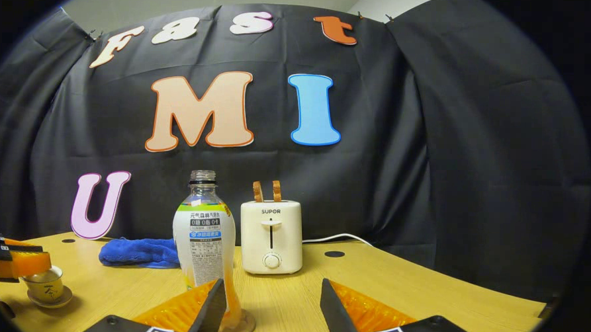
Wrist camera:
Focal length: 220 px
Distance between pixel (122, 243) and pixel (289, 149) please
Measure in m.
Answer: 0.576
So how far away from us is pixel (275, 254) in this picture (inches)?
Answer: 15.0
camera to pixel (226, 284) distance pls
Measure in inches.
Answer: 6.7
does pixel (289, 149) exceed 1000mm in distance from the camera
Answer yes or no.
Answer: No
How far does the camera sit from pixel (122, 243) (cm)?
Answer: 33.3
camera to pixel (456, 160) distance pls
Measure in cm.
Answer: 58.5
